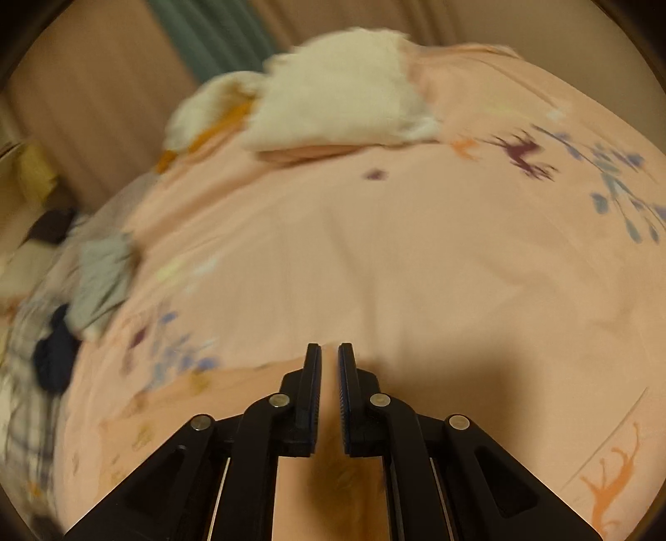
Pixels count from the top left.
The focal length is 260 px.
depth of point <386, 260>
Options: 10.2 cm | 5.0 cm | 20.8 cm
20.8 cm
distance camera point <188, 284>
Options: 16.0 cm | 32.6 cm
32.6 cm
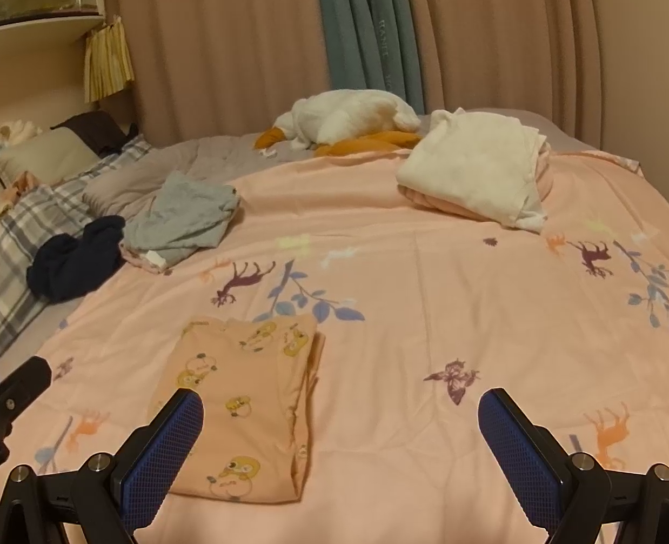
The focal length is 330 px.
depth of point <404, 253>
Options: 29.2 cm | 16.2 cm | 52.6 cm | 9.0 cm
52.6 cm
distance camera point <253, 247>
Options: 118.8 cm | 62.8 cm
62.8 cm
